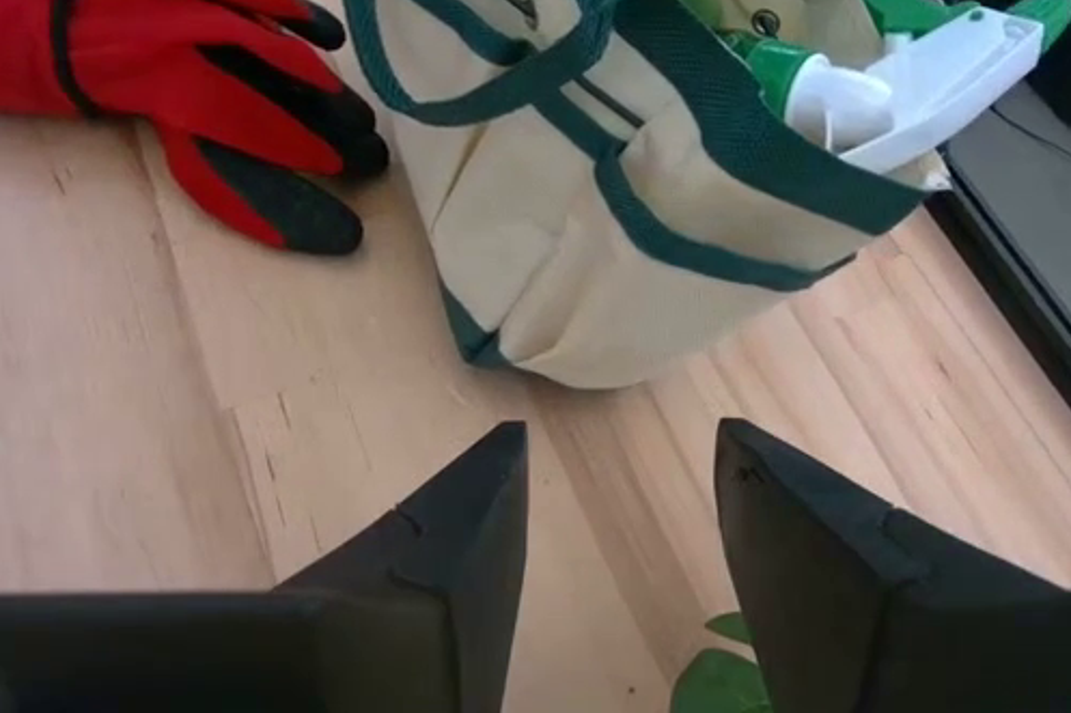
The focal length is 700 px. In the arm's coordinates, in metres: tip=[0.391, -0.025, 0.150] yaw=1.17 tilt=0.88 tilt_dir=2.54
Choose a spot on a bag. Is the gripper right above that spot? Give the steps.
Bag: at (636, 210)
Where the gripper would land: (480, 593)
Offset right in the image ≈ 0.025 m
Offset up in the image ≈ 0.091 m
Image right, in the arm's axes = (cos(yaw), sin(yaw)) = (cos(1.17), sin(1.17)) = (0.390, 0.921)
Image up, in the arm's axes = (-sin(yaw), cos(yaw)) = (-0.921, 0.390)
Move = offset right · image right + offset up · image up = 0.025 · (0.390, 0.921) + 0.091 · (-0.921, 0.390) = (-0.074, 0.059) m
Target = tip + move = (0.391, -0.025) + (-0.074, 0.059) = (0.317, 0.034) m
Distance to move = √((-0.074)² + 0.059²) = 0.095 m
Lined up (within 0.02 m)? 0.095 ≥ 0.02, so no
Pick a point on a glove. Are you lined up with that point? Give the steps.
Glove: at (128, 31)
Where the gripper would land: (480, 593)
Offset right in the image ≈ -0.149 m
Offset up in the image ≈ 0.181 m
Image right, in the arm's axes = (cos(yaw), sin(yaw)) = (cos(1.17), sin(1.17)) = (0.390, 0.921)
Image up, in the arm's axes = (-sin(yaw), cos(yaw)) = (-0.921, 0.390)
Move = offset right · image right + offset up · image up = -0.149 · (0.390, 0.921) + 0.181 · (-0.921, 0.390) = (-0.225, -0.067) m
Target = tip + move = (0.391, -0.025) + (-0.225, -0.067) = (0.166, -0.092) m
Distance to move = √((-0.225)² + (-0.067)²) = 0.235 m
Lined up (within 0.02 m)? 0.235 ≥ 0.02, so no
